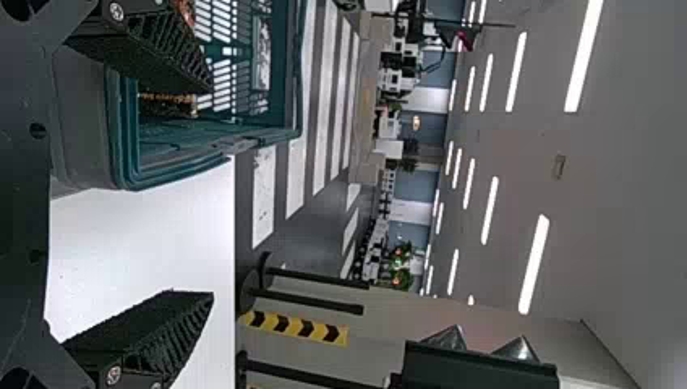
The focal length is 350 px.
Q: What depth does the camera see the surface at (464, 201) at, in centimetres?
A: 869.0
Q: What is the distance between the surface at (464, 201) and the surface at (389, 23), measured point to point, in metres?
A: 4.602
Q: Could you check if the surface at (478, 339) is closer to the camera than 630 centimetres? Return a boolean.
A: true
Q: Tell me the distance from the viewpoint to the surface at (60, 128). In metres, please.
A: 0.181
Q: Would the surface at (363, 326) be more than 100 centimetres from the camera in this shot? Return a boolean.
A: true
